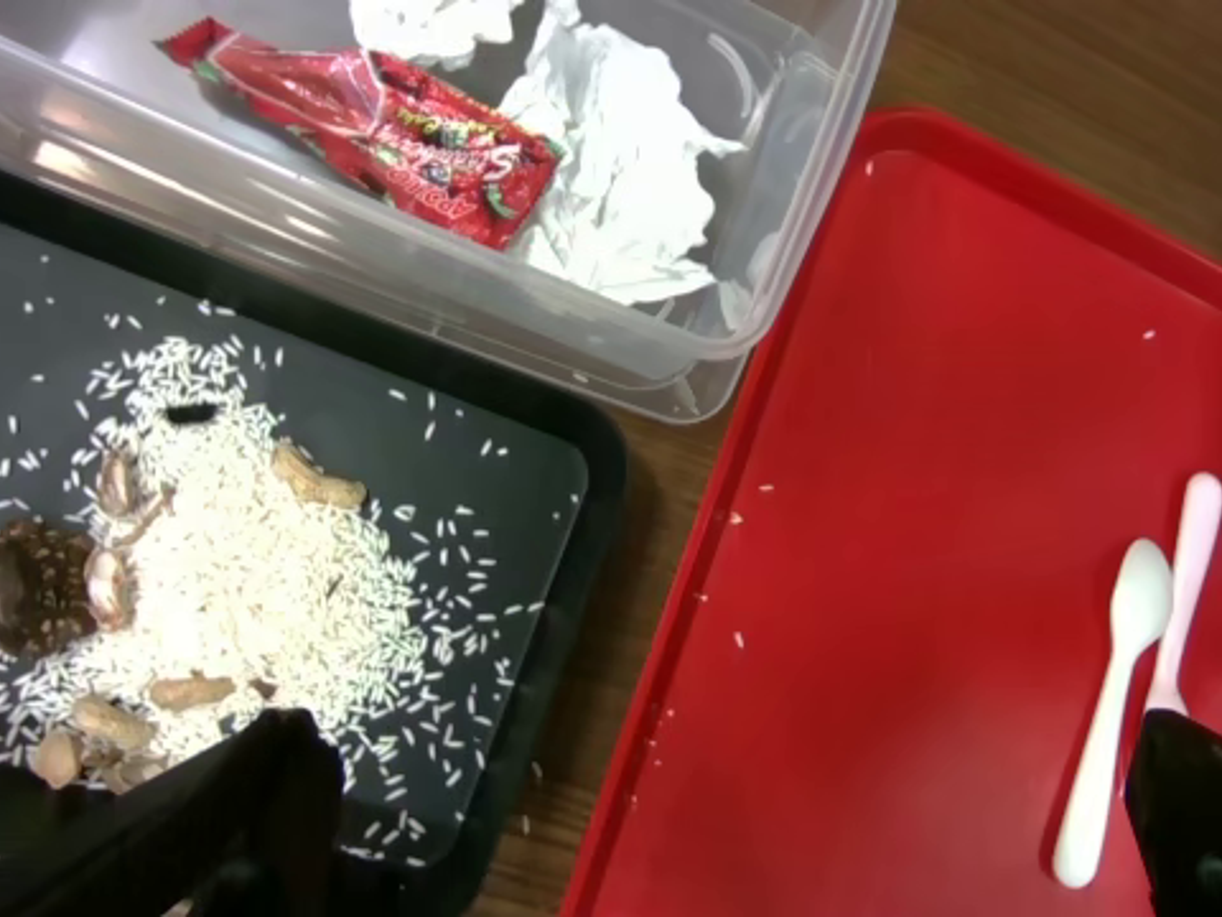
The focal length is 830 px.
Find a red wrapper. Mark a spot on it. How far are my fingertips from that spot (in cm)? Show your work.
Where the fingertips would meet: at (726, 753), depth ~ 9.5 cm
Red wrapper: at (390, 141), depth ~ 29.9 cm
Ahead = object depth - fingertip depth = 29.9 - 9.5 = 20.4 cm
Right of the fingertips ~ -12.4 cm
Down from the fingertips ~ -15.0 cm
Straight-line distance = sqrt(ahead**2 + right**2 + down**2) = sqrt(20.4**2 + (-12.4)**2 + (-15.0)**2) = 28.2 cm
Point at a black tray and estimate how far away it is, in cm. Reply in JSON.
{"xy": [530, 436], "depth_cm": 32.0}
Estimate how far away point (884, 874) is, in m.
0.339
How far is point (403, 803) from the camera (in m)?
0.290
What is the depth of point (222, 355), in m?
0.293
